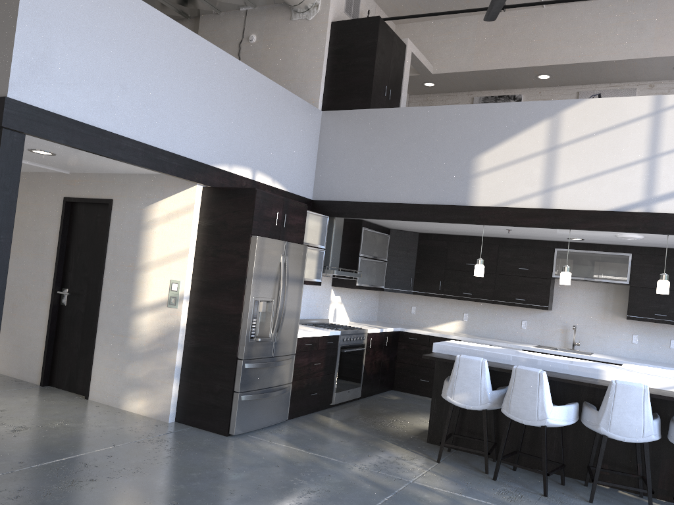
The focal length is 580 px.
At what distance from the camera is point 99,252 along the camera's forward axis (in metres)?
6.00

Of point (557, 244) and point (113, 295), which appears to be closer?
point (113, 295)

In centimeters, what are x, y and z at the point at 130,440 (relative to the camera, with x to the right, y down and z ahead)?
(-165, 143, 468)

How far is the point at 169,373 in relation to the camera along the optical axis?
5.34m

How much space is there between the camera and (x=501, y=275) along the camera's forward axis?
7939 mm

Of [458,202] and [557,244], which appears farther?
[557,244]

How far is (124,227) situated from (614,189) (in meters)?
4.75

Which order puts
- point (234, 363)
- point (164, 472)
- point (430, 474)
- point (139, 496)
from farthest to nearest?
1. point (234, 363)
2. point (430, 474)
3. point (164, 472)
4. point (139, 496)

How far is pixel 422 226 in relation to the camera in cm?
769

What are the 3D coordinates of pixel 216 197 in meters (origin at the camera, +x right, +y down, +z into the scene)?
(-1.10, -0.59, 5.34)

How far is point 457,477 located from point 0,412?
3.91 m

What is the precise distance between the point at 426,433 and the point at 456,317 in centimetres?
285

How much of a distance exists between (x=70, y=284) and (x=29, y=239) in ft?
2.65

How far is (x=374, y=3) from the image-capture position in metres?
8.24

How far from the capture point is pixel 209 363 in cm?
523

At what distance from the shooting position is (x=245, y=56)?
7.76 metres

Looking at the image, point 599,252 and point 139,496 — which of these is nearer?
point 139,496

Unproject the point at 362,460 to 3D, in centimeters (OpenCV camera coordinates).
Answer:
(21, 165, 482)

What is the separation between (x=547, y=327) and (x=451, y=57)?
406 cm

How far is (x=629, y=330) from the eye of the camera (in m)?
7.45

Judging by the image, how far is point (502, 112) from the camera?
6097mm

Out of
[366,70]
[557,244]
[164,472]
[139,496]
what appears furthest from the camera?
[557,244]

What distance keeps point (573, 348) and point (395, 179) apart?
3356mm
